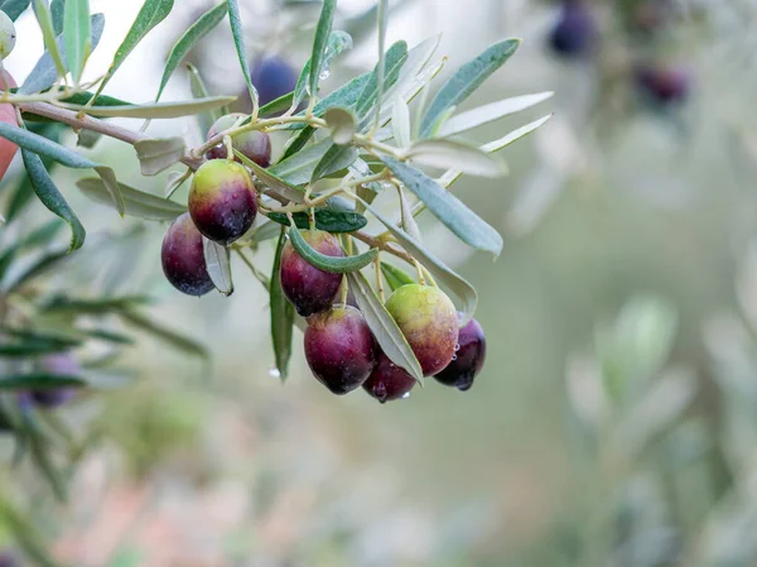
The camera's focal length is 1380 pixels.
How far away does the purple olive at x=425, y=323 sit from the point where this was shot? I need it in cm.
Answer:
35.6 centimetres
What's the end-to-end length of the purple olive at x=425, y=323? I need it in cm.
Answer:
2.3 centimetres
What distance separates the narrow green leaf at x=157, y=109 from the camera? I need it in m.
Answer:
0.346 metres
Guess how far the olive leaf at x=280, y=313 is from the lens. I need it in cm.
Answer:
39.9 centimetres
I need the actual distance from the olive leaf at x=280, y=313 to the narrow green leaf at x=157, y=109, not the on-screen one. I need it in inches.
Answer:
3.1 inches
